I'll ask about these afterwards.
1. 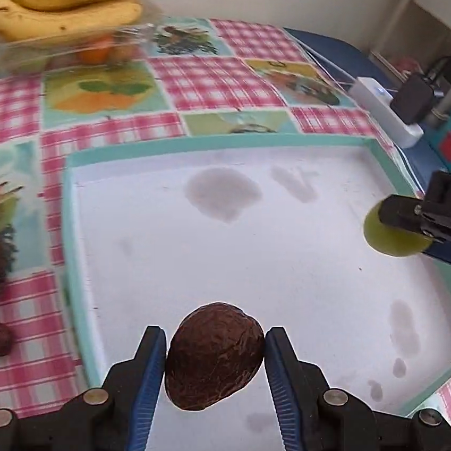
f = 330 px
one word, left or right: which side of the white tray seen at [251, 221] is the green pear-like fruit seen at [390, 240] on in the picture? right
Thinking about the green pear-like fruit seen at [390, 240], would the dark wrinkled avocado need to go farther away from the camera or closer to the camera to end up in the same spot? farther
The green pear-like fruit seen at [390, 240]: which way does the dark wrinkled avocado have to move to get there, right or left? right
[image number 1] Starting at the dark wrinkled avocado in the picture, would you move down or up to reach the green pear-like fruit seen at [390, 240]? up
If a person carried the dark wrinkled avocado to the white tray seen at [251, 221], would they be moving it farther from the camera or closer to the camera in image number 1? farther
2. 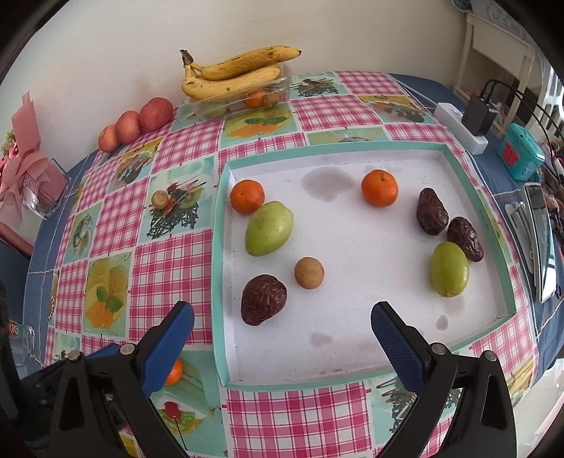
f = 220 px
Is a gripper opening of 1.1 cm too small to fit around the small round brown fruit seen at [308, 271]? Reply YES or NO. YES.
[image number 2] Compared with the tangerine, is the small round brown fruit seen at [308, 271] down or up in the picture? down
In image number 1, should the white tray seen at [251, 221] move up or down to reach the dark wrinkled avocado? down
